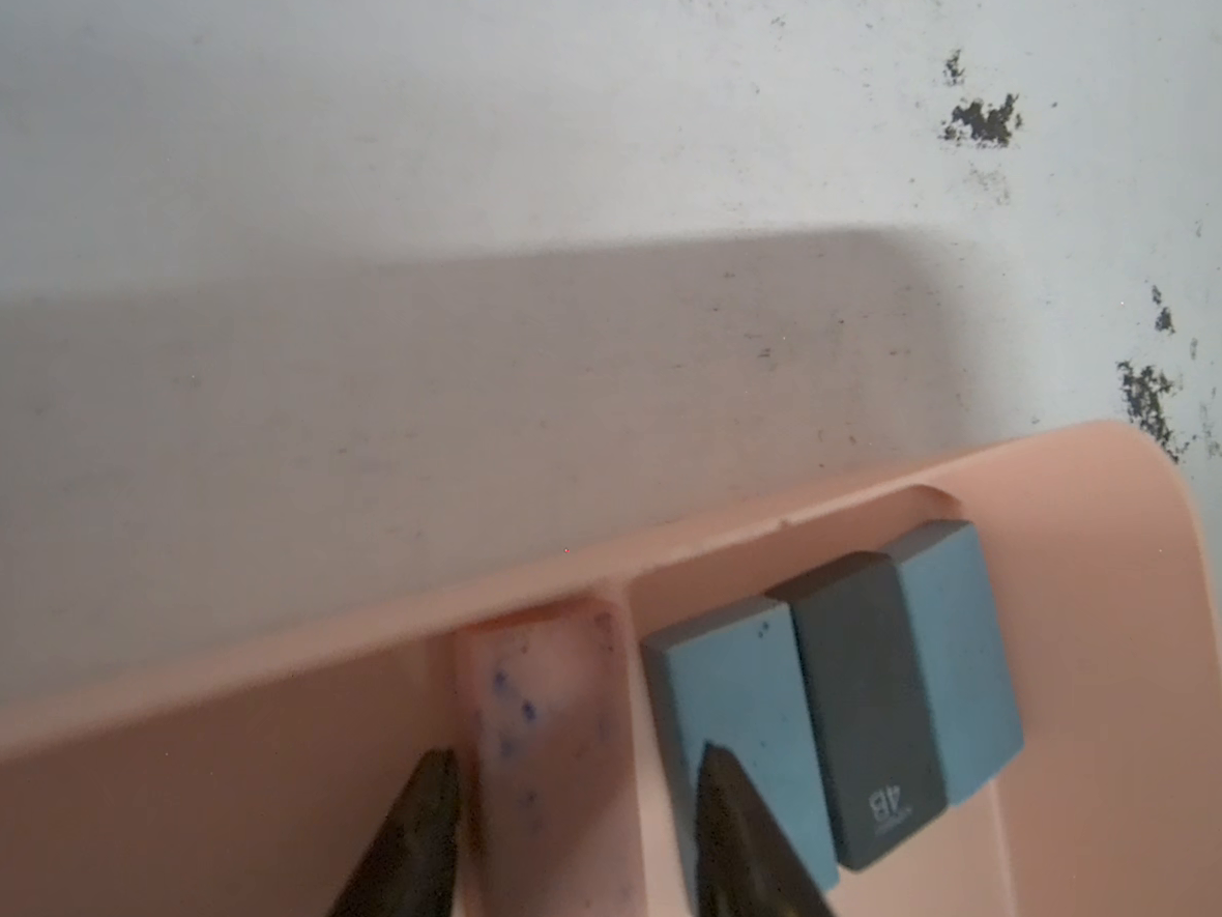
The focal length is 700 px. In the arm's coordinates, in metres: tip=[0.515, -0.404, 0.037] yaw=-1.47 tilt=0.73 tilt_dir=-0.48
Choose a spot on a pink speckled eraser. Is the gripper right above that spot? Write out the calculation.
Pink speckled eraser: pixel (553, 780)
Going straight down, the gripper lands at: (562, 772)
Gap right in the image ≈ -0.001 m
Gap up in the image ≈ -0.001 m
Image right, in the arm's axes = (cos(yaw), sin(yaw)) = (cos(-1.47), sin(-1.47)) = (0.101, -0.995)
Image up, in the arm's axes = (-sin(yaw), cos(yaw)) = (0.995, 0.101)
Move = gap right * image right + gap up * image up = -0.001 * (0.101, -0.995) + (-0.001) * (0.995, 0.101) = (-0.001, 0.001) m
Goal = tip + move = (0.515, -0.404) + (-0.001, 0.001) = (0.514, -0.403) m
Distance to move = sqrt((-0.001)^2 + 0.001^2) = 0.001 m
Lined up (within 0.02 m)? 0.001 < 0.02, so yes
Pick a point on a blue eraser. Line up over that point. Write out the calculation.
Blue eraser: pixel (724, 705)
Going straight down, the gripper lands at: (562, 772)
Gap right in the image ≈ 0.028 m
Gap up in the image ≈ 0.005 m
Image right, in the arm's axes = (cos(yaw), sin(yaw)) = (cos(-1.47), sin(-1.47)) = (0.101, -0.995)
Image up, in the arm's axes = (-sin(yaw), cos(yaw)) = (0.995, 0.101)
Move = gap right * image right + gap up * image up = 0.028 * (0.101, -0.995) + 0.005 * (0.995, 0.101) = (0.008, -0.027) m
Goal = tip + move = (0.515, -0.404) + (0.008, -0.027) = (0.523, -0.431) m
Distance to move = sqrt(0.008^2 + (-0.027)^2) = 0.028 m
Already lined up (within 0.02 m)? 0.028 >= 0.02, so no
